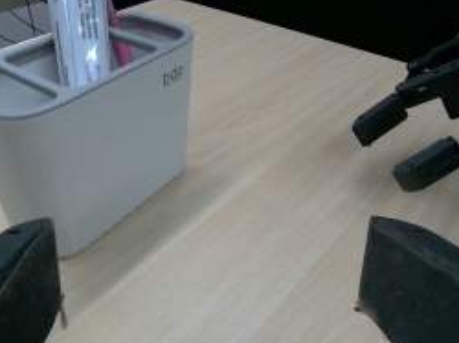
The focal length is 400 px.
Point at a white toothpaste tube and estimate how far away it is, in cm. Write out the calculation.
Location: (76, 48)
Edges: (53, 38), (106, 34)
Span in pixels = √((106 − 53)² + (38 − 34)²) = 53 px
Actual span ≈ 3.3 cm
Distance = focal length × actual span ÷ span in pixels = 400 × 3.3 ÷ 53 = 24.9 cm
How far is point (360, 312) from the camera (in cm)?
23.9
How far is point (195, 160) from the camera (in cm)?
35.1
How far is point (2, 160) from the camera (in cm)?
21.3
